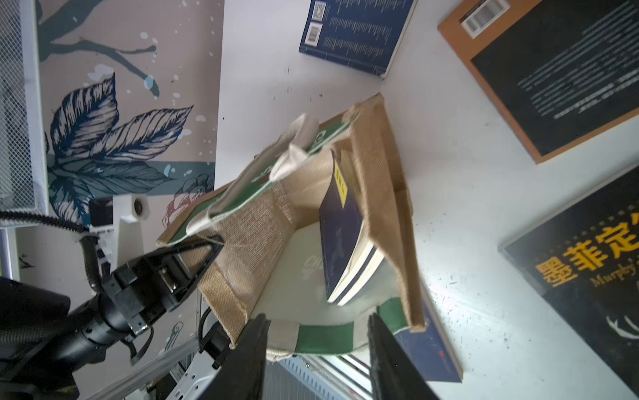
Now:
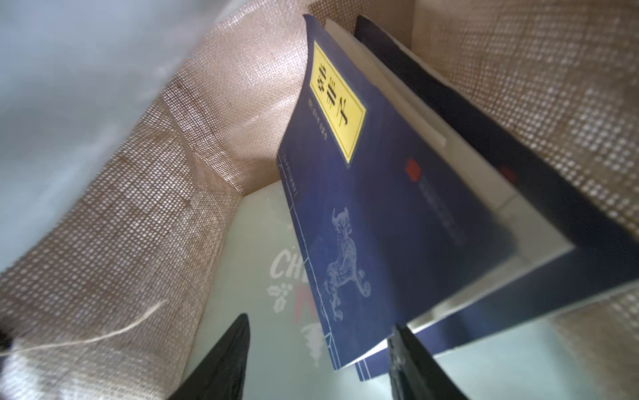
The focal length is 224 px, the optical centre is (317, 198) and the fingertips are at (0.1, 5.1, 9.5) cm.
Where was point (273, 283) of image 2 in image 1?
[305, 268]
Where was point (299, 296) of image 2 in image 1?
[316, 274]
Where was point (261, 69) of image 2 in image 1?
[313, 167]
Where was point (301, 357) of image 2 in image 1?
[312, 298]
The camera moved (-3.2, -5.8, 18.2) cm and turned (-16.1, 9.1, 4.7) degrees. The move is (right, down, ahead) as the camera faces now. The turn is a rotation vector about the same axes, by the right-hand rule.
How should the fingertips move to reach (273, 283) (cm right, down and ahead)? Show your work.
Match in image 1: (305, 268)
Lens distortion: small
Without the rotation = (305, 268) rotated by (16.1, -9.1, -4.7) degrees = (273, 206)
Shift in y = 206 − 283 = -77 px
Pixels from centre = 206 − 198 = 8 px
Depth = (focal length × move down − pixels from centre × move ahead) ÷ shift = (224 × (-5.8) − 8 × 18.2) ÷ (-77) = (-1299.2 − 145.6) ÷ (-77) = -1444.8 ÷ (-77) = 18.8 cm
Right of the camera ≈ -3.7 cm
Down from the camera ≈ 6.7 cm
From the fingertips = (right, down, depth) − fingertips = (-3.7, 6.7, 18.8) − (0.1, 5.1, 9.5) = (-3.8, 1.6, 9.3) cm
If I closed now, would that point be between the fingertips? no
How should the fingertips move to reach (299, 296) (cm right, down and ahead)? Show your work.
Match in image 1: (316, 274)
Lens distortion: small
Without the rotation = (316, 274) rotated by (16.1, -9.1, -4.7) degrees = (284, 210)
Shift in y = 210 − 296 = -86 px
Pixels from centre = 210 − 198 = 12 px
Depth = (focal length × move down − pixels from centre × move ahead) ÷ shift = (224 × (-5.8) − 12 × 18.2) ÷ (-86) = (-1299.2 − 218.4) ÷ (-86) = -1517.6 ÷ (-86) = 17.6 cm
Right of the camera ≈ -1.4 cm
Down from the camera ≈ 7.2 cm
From the fingertips = (right, down, depth) − fingertips = (-1.4, 7.2, 17.6) − (0.1, 5.1, 9.5) = (-1.5, 2.1, 8.1) cm
If I closed now, would that point be between the fingertips? no
